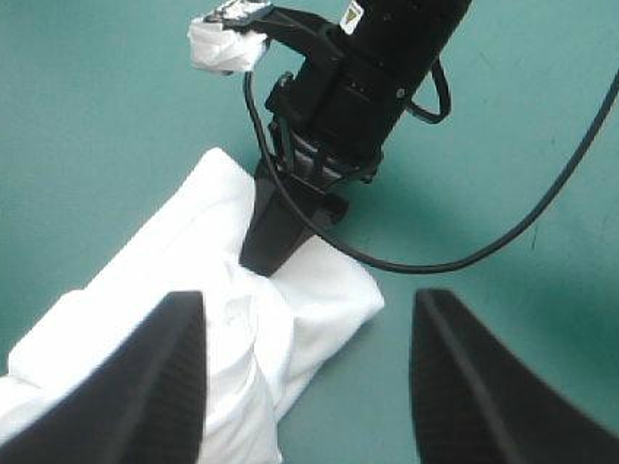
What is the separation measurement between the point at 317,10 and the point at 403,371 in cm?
27.2

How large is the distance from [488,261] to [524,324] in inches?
1.73

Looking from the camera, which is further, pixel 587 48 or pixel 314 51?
pixel 587 48

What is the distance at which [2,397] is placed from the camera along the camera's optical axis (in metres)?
0.374

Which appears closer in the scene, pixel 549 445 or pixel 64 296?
pixel 549 445

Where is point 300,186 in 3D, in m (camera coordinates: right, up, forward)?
(-0.005, 0.026, 0.403)

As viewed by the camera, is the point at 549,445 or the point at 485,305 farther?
the point at 485,305

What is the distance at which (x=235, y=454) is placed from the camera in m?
0.384

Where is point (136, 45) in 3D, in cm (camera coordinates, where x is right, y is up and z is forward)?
(-12.7, 13.6, 51.8)

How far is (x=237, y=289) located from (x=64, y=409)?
1.096 feet

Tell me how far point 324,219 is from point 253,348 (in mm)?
89

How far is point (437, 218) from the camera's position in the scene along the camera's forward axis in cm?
48.2

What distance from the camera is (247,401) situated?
1.227 ft

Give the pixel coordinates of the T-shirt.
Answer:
(212, 318)

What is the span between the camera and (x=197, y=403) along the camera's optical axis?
0.112 m

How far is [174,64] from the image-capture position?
513 mm

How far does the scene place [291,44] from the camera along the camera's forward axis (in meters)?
0.362

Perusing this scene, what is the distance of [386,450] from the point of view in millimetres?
430
